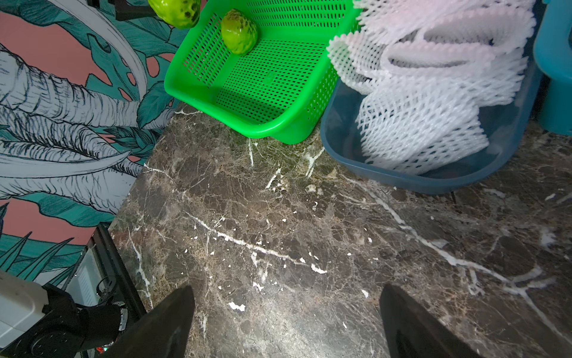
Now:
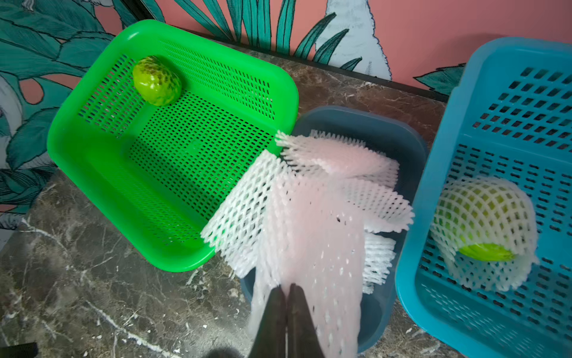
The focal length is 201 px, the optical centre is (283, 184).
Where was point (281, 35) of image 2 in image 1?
out of view
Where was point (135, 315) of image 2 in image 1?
[223, 218]
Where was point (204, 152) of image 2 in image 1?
[279, 79]
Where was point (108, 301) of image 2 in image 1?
[202, 210]
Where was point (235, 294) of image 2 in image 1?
[313, 189]
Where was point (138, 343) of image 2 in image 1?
[226, 239]
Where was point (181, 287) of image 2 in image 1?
[261, 191]
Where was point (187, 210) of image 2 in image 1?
hidden
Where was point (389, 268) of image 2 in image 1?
[518, 77]
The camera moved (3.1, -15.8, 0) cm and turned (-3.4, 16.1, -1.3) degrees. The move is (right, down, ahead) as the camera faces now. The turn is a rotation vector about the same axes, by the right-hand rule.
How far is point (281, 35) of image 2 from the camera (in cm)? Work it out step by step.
Same point in image 1: out of view, so can't triangulate
Depth ~ 37.6 cm
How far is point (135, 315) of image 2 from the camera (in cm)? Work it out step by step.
Same point in image 1: (223, 218)
Lens distortion: small, but non-square pixels can throw off triangulation
Depth ~ 31.4 cm
